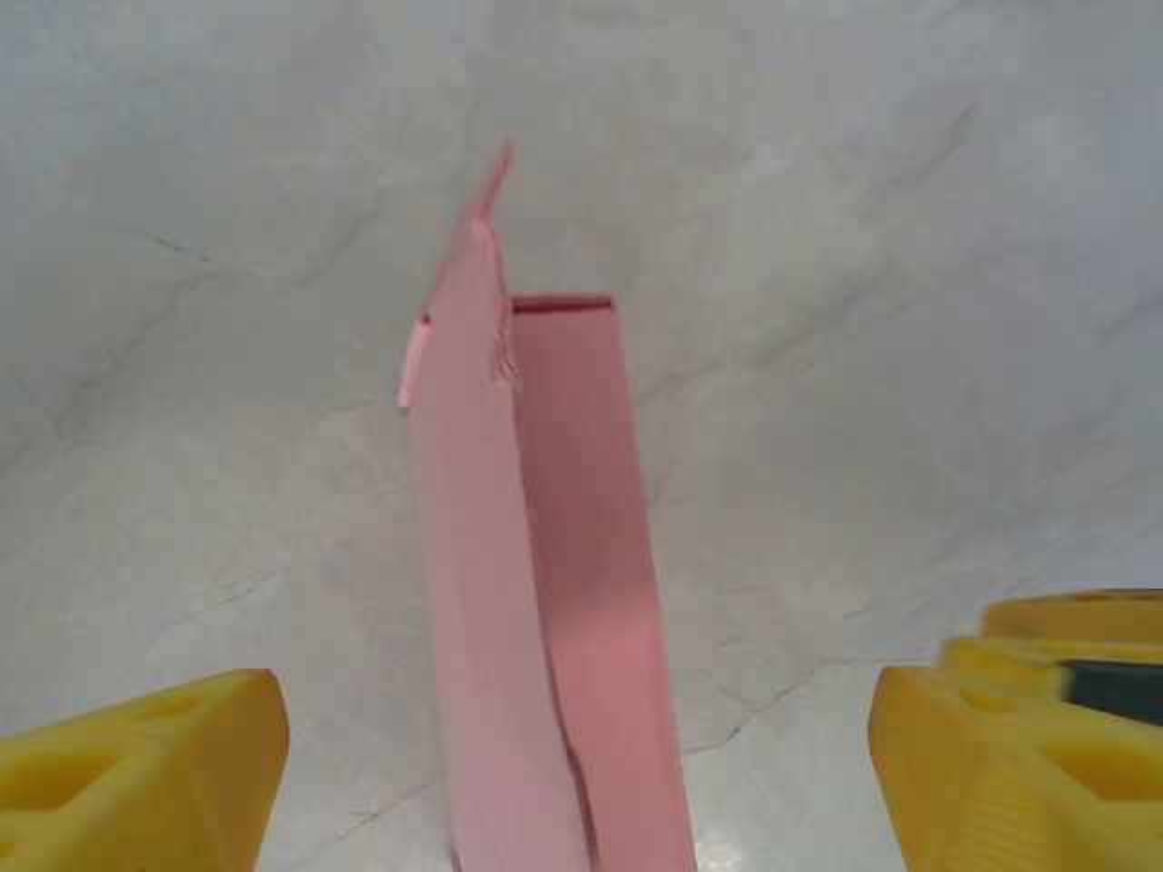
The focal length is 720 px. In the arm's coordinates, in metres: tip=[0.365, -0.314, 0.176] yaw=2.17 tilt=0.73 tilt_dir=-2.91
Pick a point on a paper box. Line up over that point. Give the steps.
Paper box: at (515, 391)
Spot straight below the gripper: (440, 643)
Offset right in the image ≈ -0.008 m (measured in the arm's xy plane; from this camera angle, the point appears right of the landing spot)
Offset up in the image ≈ 0.044 m
Image right, in the arm's axes = (cos(yaw), sin(yaw)) = (cos(2.17), sin(2.17)) = (-0.564, 0.826)
Image up, in the arm's axes = (-sin(yaw), cos(yaw)) = (-0.826, -0.564)
Move = offset right × image right + offset up × image up = -0.008 × (-0.564, 0.826) + 0.044 × (-0.826, -0.564) = (-0.032, -0.031) m
New position = tip + move = (0.365, -0.314) + (-0.032, -0.031) = (0.333, -0.345) m
Length of the move = √((-0.032)² + (-0.031)²) = 0.045 m
Lined up before the move (within 0.02 m)? 0.045 ≥ 0.02, so no
